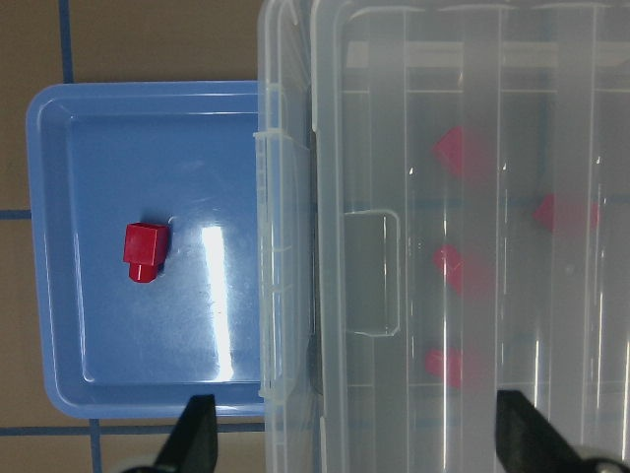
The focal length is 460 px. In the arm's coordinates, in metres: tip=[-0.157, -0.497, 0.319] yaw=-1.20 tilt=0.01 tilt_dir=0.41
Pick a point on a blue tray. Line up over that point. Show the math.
Blue tray: pixel (123, 153)
Going straight down, the gripper lands at: (329, 264)
Error right in the image ≈ -0.211 m
Error up in the image ≈ 0.115 m
Image right, in the arm's axes = (cos(yaw), sin(yaw)) = (cos(-1.20), sin(-1.20)) = (0.362, -0.932)
Image up, in the arm's axes = (-sin(yaw), cos(yaw)) = (0.932, 0.362)
Move = error right * image right + error up * image up = -0.211 * (0.362, -0.932) + 0.115 * (0.932, 0.362) = (0.031, 0.238) m
Target = tip + move = (-0.157, -0.497) + (0.031, 0.238) = (-0.126, -0.259) m
Distance to move = sqrt(0.031^2 + 0.238^2) = 0.240 m
Lined up before the move (within 0.02 m)? 0.240 >= 0.02, so no
